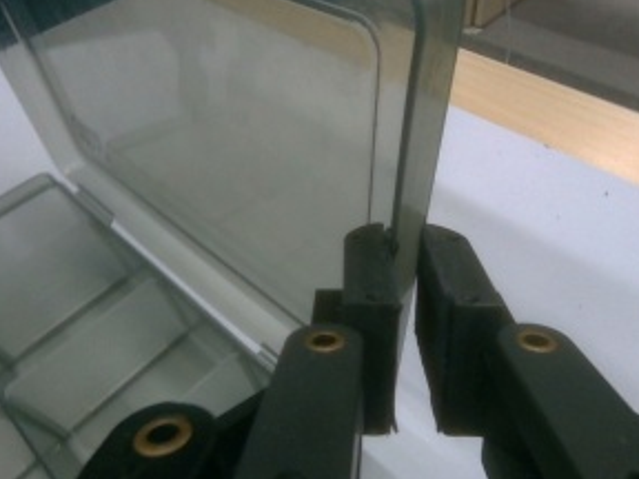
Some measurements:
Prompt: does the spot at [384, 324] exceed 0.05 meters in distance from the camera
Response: Yep.

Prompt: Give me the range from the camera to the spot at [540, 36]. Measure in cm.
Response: 164.5 centimeters.

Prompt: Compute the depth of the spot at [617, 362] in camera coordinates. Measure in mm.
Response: 193 millimeters.

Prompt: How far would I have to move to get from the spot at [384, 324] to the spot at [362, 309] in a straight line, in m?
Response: 0.004 meters.

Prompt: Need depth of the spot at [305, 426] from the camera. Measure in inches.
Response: 2.1 inches.

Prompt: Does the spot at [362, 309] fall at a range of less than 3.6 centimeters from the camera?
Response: Nope.

